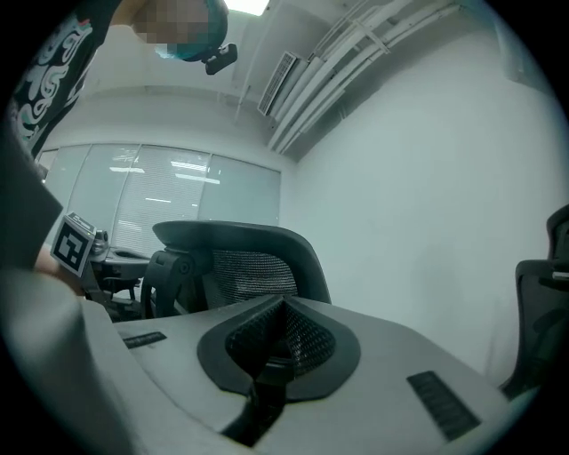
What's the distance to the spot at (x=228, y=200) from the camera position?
1.70 metres
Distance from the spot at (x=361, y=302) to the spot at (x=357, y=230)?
0.62 metres
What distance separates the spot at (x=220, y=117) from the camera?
1.72 metres
